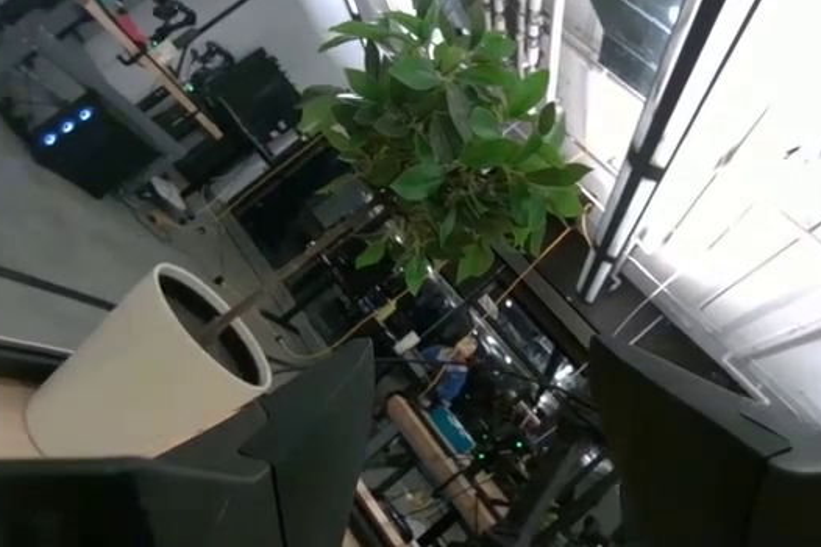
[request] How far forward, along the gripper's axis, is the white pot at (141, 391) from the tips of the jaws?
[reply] approximately 215 millimetres
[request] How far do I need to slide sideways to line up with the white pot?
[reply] 222 millimetres to the left
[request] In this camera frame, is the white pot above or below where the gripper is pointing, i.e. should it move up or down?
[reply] down
